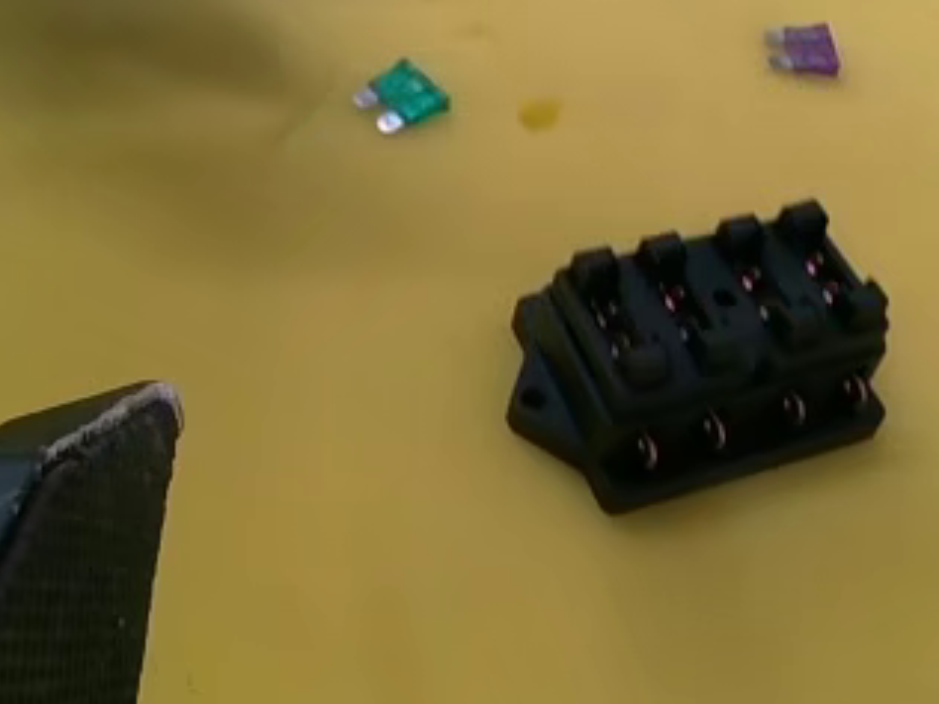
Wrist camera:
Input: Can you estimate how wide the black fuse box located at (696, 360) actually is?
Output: Just about 1.9 inches.
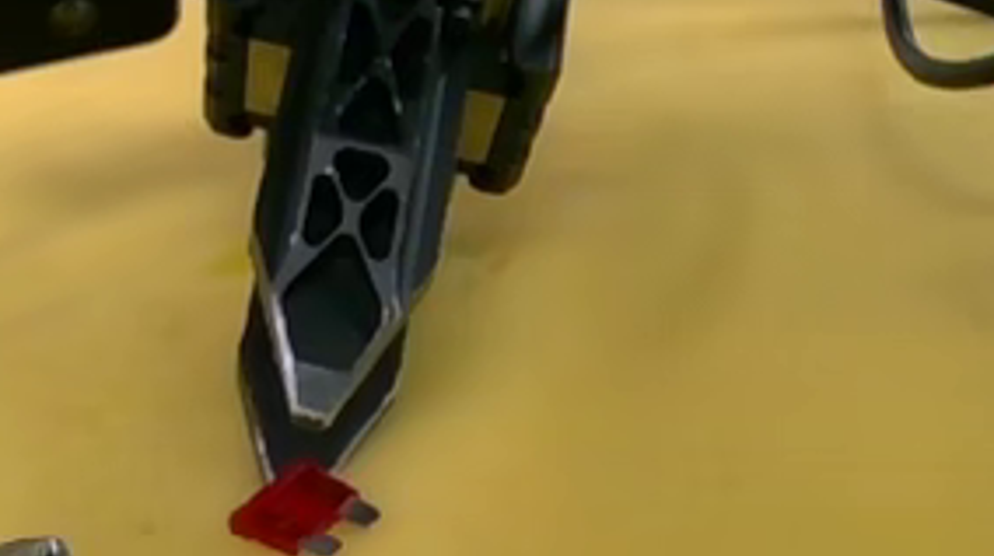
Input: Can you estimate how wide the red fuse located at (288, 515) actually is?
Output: Just about 0.6 inches.
